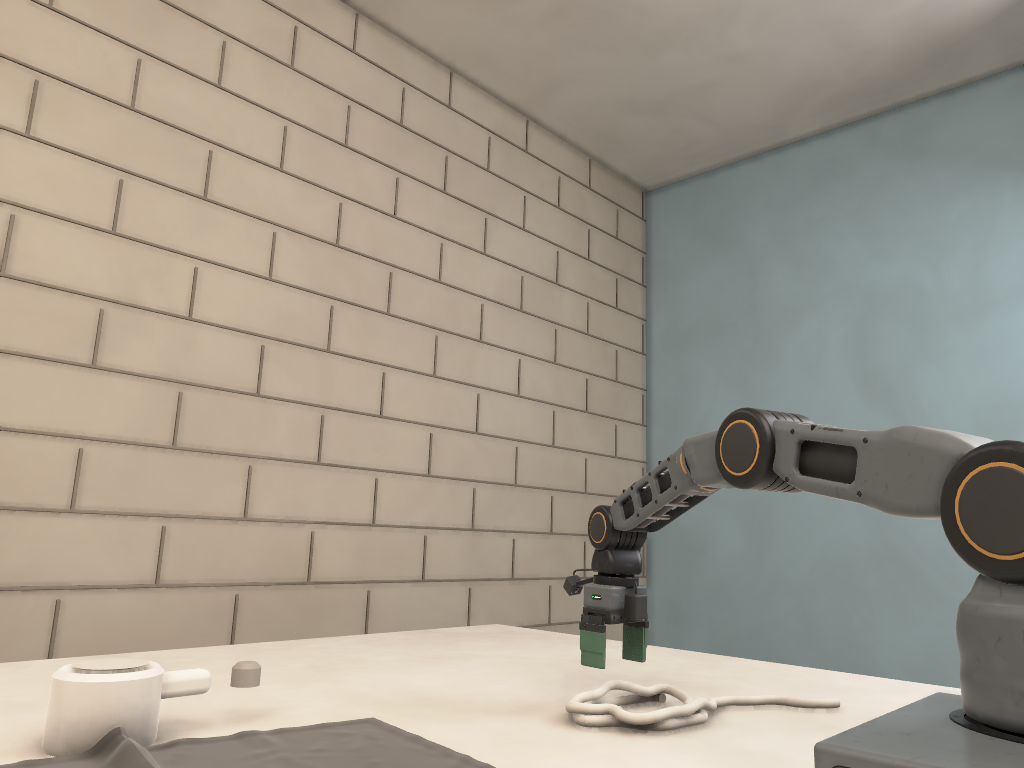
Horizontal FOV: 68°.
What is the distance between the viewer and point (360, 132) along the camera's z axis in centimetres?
233.2

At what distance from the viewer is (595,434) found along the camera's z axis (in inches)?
119.37

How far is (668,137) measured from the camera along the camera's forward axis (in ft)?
10.019

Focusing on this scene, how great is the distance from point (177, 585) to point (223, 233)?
2.905 feet

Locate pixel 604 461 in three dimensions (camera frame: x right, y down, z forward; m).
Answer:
(0.374, 0.314, 3.055)

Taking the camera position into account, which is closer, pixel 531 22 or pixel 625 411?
pixel 531 22

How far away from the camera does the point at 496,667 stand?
4.743 ft

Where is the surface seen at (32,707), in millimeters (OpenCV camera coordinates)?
(-638, 430, 1005)

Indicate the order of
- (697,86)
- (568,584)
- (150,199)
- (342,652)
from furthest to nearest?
(697,86) → (150,199) → (342,652) → (568,584)

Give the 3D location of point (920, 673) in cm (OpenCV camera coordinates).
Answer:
(131.3, 93.0, 242.7)

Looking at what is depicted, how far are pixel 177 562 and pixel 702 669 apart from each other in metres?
1.211

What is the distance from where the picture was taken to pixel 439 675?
1341 millimetres

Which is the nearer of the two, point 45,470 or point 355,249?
point 45,470

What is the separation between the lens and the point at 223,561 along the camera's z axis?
6.112ft

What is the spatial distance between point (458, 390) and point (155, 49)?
1.277 meters

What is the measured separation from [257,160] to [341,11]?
63.2 centimetres

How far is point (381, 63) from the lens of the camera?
7.965 feet

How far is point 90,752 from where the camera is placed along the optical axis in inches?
30.92

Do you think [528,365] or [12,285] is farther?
[528,365]

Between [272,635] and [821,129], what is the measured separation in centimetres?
266.0

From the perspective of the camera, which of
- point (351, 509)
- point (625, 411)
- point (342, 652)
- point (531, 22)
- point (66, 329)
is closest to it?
point (342, 652)

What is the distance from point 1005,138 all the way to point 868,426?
41.56 inches

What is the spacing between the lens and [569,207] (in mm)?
3080
